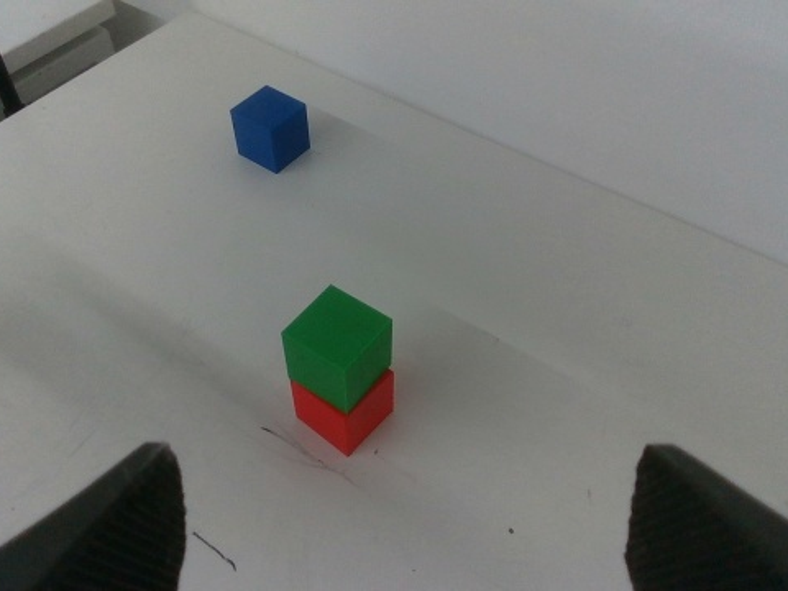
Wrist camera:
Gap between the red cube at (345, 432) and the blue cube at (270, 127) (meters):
0.259
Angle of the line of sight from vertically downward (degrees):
40
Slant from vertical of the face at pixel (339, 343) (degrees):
87
